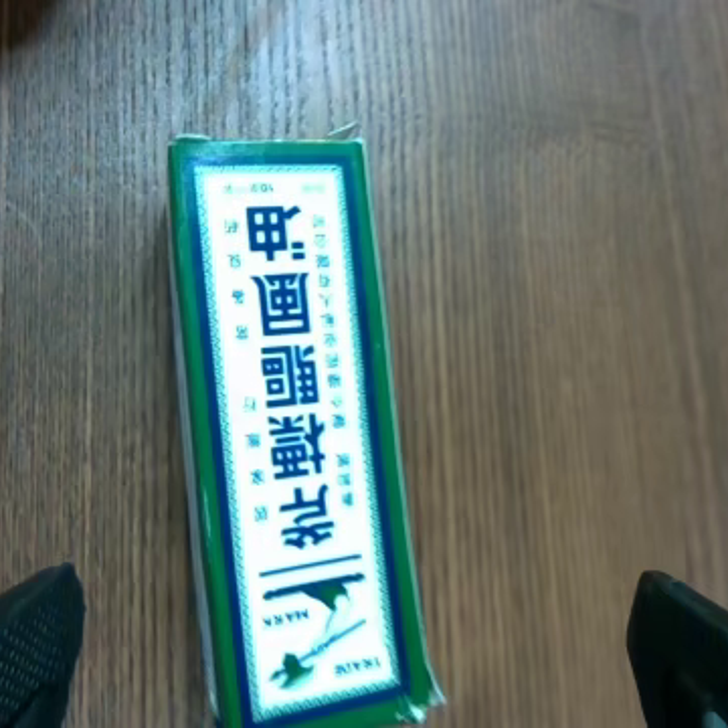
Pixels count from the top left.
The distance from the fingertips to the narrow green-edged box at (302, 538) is 1.3 centimeters.
